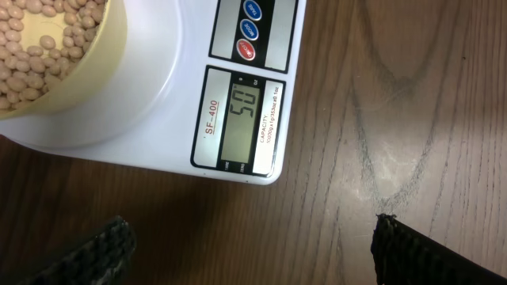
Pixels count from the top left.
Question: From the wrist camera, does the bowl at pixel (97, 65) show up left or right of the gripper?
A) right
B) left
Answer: B

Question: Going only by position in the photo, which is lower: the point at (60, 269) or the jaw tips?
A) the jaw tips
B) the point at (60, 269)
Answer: B

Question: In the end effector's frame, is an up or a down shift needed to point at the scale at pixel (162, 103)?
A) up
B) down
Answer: A

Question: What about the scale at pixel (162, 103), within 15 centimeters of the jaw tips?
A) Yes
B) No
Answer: A

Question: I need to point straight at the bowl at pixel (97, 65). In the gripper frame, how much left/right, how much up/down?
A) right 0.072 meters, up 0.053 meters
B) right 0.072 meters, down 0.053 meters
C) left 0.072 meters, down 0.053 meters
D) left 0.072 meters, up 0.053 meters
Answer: D

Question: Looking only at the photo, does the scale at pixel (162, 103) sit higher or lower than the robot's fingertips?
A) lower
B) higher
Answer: B

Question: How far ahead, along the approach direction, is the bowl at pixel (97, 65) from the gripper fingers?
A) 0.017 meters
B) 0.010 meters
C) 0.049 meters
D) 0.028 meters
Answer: C

